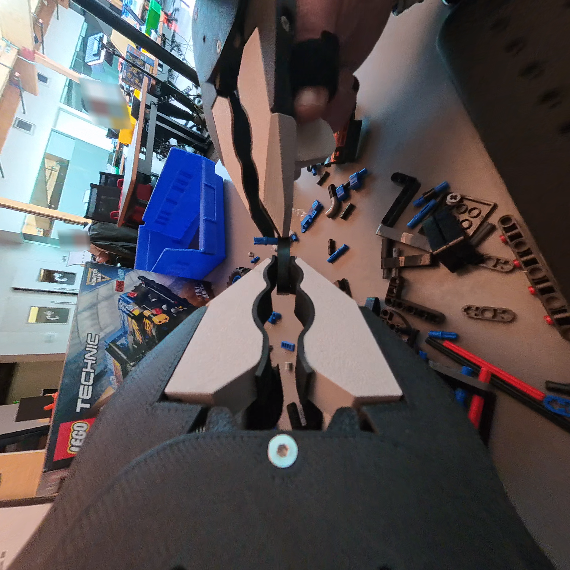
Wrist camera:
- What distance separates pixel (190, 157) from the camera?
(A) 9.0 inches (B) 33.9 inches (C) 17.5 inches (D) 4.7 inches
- C
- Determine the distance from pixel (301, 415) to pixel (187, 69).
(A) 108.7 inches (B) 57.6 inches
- B
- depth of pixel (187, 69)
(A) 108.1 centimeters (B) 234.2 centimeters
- A
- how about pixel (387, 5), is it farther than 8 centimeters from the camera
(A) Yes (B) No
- A
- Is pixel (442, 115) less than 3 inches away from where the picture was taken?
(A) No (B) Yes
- A
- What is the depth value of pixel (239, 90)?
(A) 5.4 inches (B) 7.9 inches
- A
